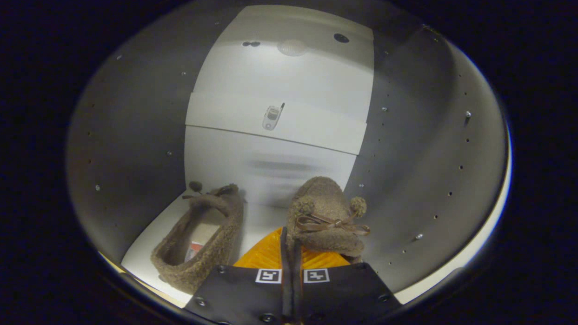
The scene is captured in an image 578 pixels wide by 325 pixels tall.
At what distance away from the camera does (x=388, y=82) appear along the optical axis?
19.6 cm

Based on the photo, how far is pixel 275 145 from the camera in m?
0.274

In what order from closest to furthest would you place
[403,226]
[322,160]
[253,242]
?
[403,226] → [253,242] → [322,160]

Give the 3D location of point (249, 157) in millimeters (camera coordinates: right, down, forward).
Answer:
(-73, -11, 277)

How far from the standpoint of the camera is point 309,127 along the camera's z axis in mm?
268

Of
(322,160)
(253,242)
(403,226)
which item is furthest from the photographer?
(322,160)

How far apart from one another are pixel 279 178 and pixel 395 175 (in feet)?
0.674

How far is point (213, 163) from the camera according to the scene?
0.902 feet

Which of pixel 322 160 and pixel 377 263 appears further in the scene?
pixel 322 160

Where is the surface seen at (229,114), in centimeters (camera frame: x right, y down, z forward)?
(-10.7, -10.0, 24.9)

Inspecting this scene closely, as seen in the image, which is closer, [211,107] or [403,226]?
[403,226]

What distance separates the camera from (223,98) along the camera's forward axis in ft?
0.783

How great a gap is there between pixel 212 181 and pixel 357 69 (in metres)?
0.404

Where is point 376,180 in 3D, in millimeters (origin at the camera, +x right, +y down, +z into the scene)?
(139, 31, 211)

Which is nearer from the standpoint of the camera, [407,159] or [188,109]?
[407,159]

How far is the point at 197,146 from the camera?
261 mm

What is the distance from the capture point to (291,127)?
10.45 inches

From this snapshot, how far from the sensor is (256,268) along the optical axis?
63mm

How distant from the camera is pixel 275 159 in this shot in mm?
282

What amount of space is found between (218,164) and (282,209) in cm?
17.1

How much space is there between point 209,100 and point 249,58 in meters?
0.121

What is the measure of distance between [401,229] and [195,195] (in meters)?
0.370

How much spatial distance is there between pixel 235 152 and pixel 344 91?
0.247m
